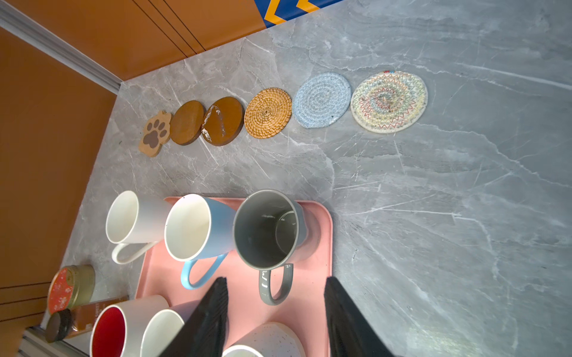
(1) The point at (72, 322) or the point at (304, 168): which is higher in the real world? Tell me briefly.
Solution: The point at (72, 322) is higher.
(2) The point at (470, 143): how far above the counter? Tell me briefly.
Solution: Its height is 0.0 in.
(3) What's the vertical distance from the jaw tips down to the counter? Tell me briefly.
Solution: The drop is 8.6 in.
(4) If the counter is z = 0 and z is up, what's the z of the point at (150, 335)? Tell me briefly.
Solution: Its height is 3.3 in.
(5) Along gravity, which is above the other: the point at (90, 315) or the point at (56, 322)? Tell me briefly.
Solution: It's the point at (56, 322).
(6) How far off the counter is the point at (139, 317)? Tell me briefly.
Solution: It's 2.7 in up.
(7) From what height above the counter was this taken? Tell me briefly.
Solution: It's 12.4 in up.
